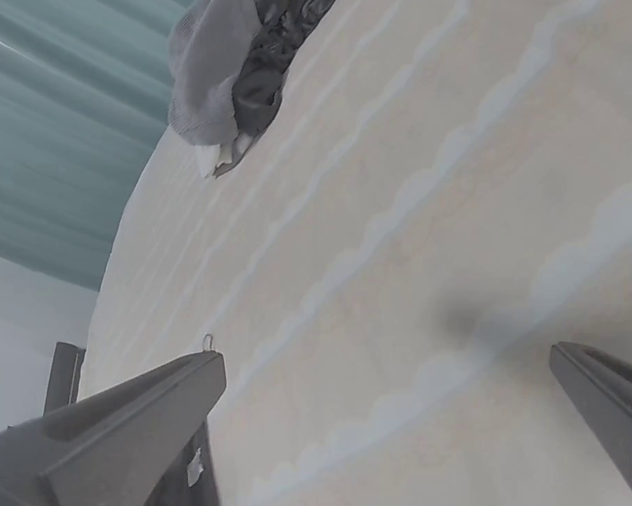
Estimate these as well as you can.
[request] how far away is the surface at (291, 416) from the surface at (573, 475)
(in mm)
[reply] 142 millimeters
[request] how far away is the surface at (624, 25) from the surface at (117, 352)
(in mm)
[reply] 843 millimeters
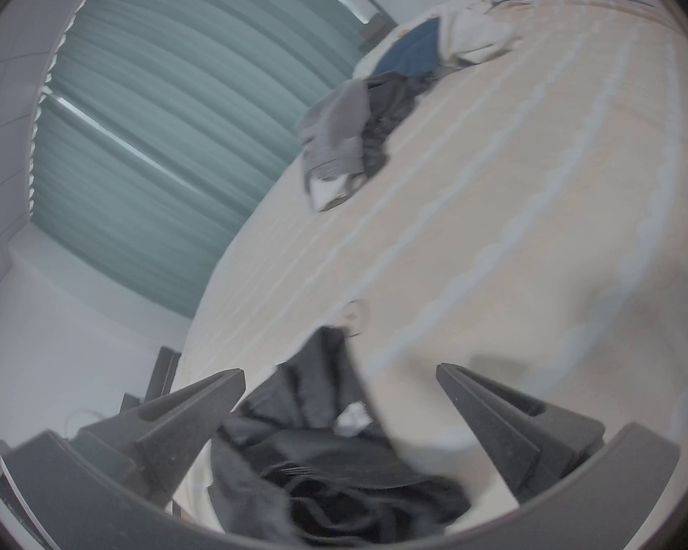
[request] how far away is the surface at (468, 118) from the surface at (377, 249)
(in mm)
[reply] 204 millimeters
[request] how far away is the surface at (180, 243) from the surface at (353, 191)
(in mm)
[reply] 1975 millimeters
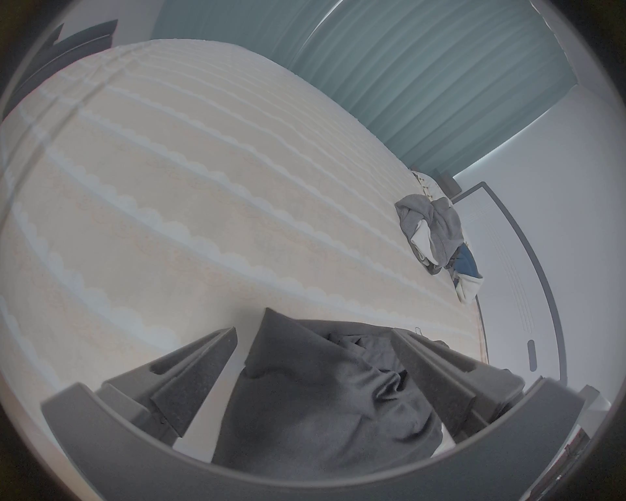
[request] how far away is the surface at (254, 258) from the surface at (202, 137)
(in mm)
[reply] 177 millimeters
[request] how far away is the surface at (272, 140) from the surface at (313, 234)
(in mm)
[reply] 180 millimeters
